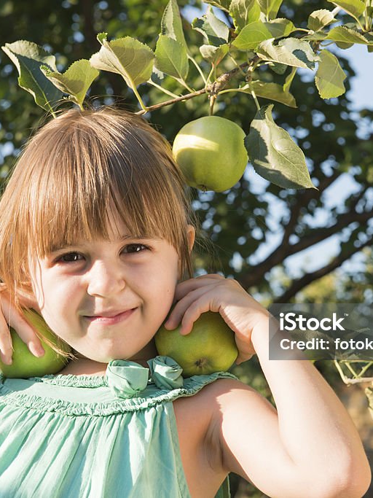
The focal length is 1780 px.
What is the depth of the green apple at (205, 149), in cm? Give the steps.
Opposite edges: (212, 115), (212, 191)
Real size ~ 6.2 cm
Apparent size = 191 - 115 = 76 px
Depth = focal length * real size / apparent size = 1780 * 6.2 / 76 = 145.2 cm
